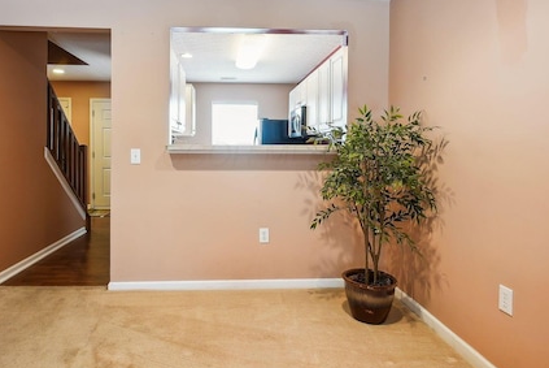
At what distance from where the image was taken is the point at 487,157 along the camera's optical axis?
5.60 ft

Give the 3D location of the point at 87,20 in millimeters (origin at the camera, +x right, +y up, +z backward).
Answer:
(-1446, 1262, -2204)

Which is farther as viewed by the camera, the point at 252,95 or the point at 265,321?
the point at 252,95

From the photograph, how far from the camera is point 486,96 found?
1678 millimetres

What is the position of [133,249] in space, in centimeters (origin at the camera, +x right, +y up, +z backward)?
(-113, -50, -247)

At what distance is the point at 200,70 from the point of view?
2800mm

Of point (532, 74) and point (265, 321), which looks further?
point (265, 321)

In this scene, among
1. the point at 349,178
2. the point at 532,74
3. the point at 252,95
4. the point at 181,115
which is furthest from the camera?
the point at 252,95

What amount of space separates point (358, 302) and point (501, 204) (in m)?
0.99

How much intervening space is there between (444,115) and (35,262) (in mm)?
3705

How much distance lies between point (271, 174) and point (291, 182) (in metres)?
0.17

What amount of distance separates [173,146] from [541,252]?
7.06ft

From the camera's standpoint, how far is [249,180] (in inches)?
100

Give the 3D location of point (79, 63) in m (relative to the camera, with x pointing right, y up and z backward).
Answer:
(-2.65, 1.64, -3.93)

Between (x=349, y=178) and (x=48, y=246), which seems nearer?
(x=349, y=178)

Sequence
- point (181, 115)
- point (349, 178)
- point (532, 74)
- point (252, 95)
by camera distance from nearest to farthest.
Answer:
point (532, 74) → point (349, 178) → point (181, 115) → point (252, 95)

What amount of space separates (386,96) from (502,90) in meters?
1.07

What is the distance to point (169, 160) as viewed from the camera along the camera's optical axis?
2.43 m

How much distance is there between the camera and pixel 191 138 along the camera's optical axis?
9.22 feet

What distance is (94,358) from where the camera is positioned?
1.70 meters

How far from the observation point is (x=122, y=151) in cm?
236

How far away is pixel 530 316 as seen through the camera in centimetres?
156

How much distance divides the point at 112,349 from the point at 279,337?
95cm
